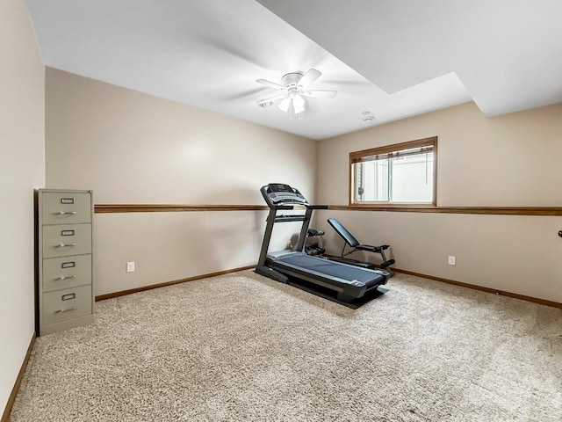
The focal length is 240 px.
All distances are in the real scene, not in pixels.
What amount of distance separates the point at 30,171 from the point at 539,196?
15.8ft

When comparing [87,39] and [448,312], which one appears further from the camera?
[448,312]

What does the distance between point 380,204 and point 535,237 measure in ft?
6.19

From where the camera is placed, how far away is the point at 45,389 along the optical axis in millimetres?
1372

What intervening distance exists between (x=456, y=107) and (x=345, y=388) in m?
3.61

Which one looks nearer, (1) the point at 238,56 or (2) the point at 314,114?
(1) the point at 238,56

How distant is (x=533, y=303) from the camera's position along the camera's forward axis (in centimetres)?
266

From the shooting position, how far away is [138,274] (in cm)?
292

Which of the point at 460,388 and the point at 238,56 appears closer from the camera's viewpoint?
the point at 460,388

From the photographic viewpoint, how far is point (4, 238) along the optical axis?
4.02ft

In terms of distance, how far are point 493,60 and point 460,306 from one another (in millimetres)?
2281

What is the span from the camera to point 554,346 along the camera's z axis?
5.99 feet

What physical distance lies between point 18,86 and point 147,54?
3.36 feet

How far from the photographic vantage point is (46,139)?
2.37m

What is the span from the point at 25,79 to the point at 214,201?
2.24 m

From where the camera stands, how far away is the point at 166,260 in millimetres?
3143

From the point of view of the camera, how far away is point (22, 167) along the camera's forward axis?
1.60 meters

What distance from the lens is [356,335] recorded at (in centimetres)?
198

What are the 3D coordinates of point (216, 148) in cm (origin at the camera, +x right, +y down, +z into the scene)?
(-96, -93, 362)

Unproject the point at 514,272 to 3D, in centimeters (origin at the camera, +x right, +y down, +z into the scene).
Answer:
(271, 72, 284)

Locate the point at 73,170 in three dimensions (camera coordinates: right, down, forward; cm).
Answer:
(-215, -41, 253)

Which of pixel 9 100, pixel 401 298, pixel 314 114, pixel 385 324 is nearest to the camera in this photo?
pixel 9 100

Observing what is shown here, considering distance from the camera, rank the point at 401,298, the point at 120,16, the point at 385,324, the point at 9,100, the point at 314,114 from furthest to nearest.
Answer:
the point at 314,114 → the point at 401,298 → the point at 385,324 → the point at 120,16 → the point at 9,100
